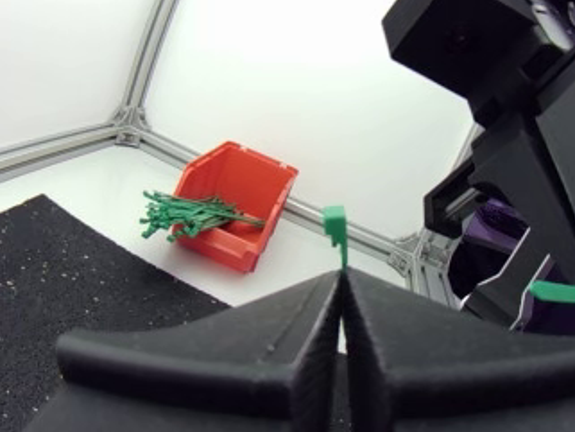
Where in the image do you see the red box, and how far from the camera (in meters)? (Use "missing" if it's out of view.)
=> (233,183), 0.754 metres
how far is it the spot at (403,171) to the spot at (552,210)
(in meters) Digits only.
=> 0.698
